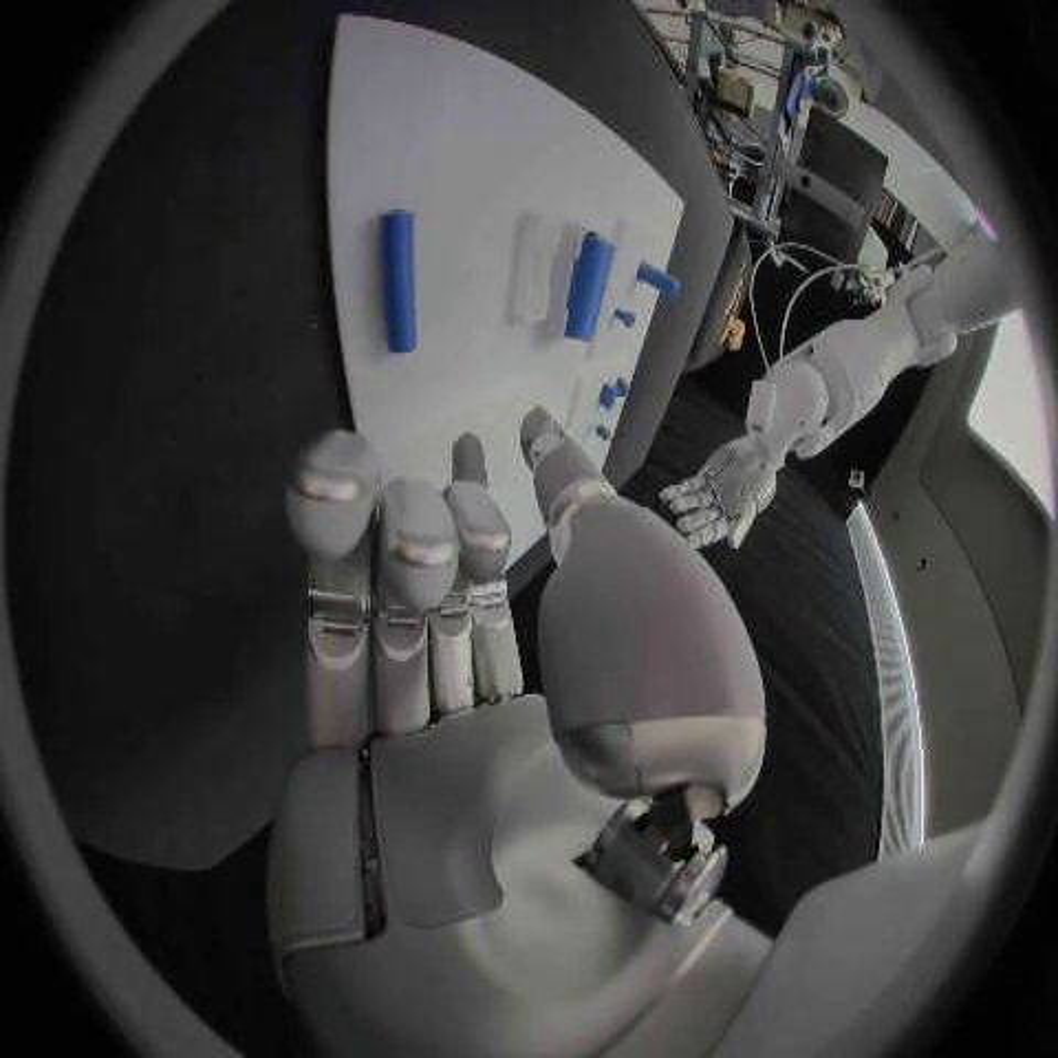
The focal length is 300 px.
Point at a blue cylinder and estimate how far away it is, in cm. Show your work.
Position in the image: (596, 254)
Edges: (575, 338), (599, 237)
Size in the image = √((599 - 575)² + (338 - 237)²) = 104 px
True size ≈ 5.8 cm
Depth = focal length × true size / size in the image = 300 × 5.8 / 104 = 16.7 cm
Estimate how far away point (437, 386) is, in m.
0.165
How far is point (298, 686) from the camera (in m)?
0.192
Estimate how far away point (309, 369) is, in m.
0.108
